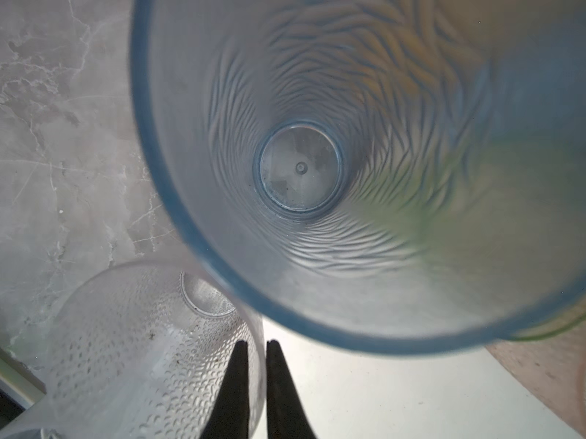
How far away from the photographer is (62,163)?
0.523 ft

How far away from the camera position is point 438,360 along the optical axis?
0.635 feet

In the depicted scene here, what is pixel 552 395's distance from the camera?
4.73 inches

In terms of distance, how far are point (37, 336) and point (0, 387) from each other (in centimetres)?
5.0

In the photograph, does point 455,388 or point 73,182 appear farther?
point 455,388

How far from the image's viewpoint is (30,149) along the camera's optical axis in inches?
6.15

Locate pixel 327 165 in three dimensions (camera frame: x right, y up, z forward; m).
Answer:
(0.023, 0.036, 0.177)

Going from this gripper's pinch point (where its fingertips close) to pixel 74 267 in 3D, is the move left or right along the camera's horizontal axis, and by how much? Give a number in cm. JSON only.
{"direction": "left", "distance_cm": 15.1}

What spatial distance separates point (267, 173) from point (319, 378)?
0.144m

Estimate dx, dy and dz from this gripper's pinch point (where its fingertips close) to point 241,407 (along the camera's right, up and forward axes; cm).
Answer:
(0.0, 0.2, -3.0)

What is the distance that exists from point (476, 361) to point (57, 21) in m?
0.375

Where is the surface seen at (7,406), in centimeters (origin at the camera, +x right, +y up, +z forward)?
(-22.3, -13.7, 16.8)

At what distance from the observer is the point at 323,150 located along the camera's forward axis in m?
0.176

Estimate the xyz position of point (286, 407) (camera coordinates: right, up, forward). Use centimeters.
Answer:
(-0.2, -4.5, 6.5)

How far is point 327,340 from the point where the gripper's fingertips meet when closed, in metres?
0.065

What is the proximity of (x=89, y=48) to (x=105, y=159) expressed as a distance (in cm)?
7.4

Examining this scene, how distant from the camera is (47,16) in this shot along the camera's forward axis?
150 millimetres

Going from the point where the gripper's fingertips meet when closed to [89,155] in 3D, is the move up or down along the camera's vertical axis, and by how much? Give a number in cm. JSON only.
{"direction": "up", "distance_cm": 9.2}

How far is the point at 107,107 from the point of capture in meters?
0.159

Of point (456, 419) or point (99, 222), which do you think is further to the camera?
point (456, 419)

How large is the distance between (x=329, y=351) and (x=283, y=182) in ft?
0.390

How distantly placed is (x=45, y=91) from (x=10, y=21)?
0.172ft

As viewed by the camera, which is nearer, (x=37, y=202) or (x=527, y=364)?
(x=527, y=364)

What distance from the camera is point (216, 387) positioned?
121mm

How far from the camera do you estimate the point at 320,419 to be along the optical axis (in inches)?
7.45
